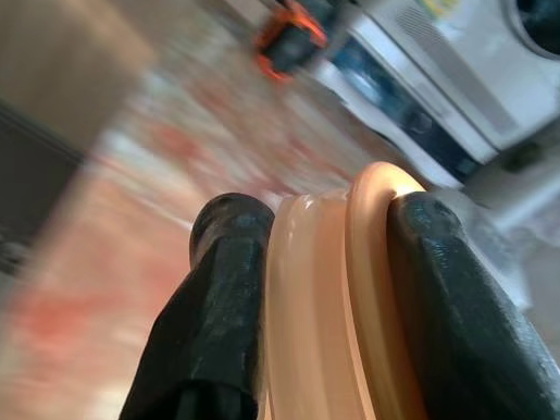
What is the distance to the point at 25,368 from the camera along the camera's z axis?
0.166 meters

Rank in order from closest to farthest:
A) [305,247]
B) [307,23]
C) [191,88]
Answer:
[305,247] < [191,88] < [307,23]

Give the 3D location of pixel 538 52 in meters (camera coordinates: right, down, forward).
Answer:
(0.609, -0.370, 0.989)

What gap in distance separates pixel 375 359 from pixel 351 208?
3.0 cm

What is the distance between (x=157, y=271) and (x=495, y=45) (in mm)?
1022

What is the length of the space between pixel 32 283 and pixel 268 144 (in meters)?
0.309

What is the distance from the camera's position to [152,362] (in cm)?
6.2

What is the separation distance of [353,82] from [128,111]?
2.695 ft

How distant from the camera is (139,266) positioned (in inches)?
9.28

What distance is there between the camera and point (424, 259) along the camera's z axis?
0.225 ft

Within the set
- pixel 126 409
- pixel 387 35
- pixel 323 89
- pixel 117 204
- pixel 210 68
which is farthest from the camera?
pixel 387 35

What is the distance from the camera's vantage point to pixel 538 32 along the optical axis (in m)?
0.998

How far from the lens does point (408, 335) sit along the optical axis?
69 millimetres

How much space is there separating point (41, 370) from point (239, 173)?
237mm

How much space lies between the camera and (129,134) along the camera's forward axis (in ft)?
1.013

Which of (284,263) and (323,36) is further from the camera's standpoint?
(323,36)

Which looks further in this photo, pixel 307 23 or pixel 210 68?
pixel 307 23

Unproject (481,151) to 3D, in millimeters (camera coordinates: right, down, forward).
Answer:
(559, -161, 1184)

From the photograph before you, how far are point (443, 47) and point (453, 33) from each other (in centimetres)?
4.1

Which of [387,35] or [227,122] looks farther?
[387,35]

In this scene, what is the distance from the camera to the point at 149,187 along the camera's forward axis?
0.284 m

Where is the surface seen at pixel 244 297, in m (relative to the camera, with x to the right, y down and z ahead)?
(-0.005, 0.013, 0.066)

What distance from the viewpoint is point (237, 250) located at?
76 millimetres
